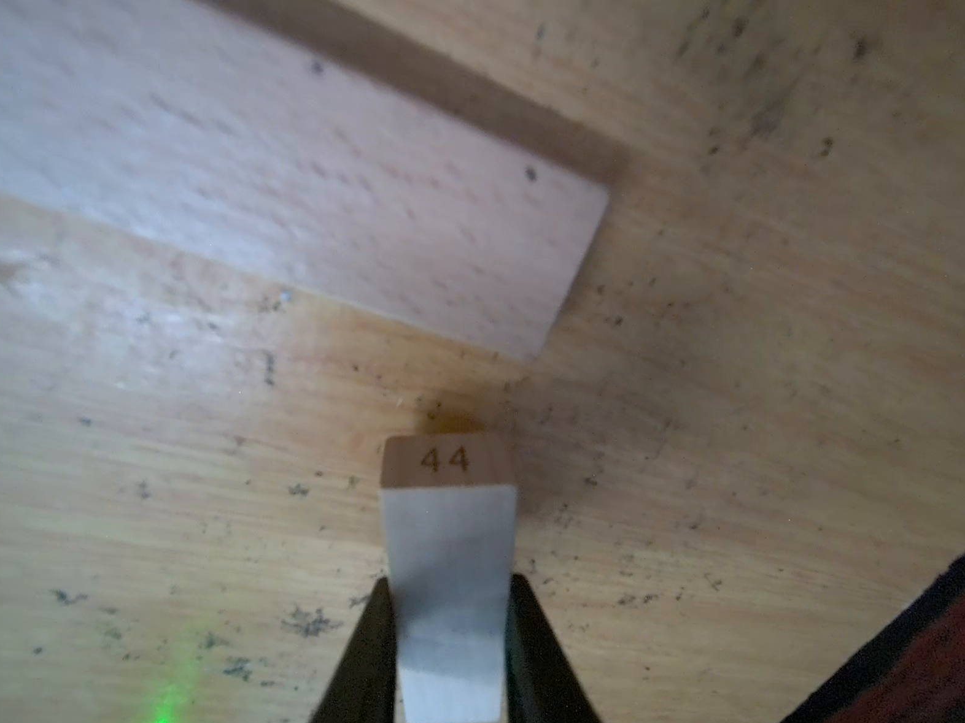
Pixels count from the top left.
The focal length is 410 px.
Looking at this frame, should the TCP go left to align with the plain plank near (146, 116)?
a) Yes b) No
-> a
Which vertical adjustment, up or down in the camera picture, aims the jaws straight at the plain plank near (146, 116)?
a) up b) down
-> a
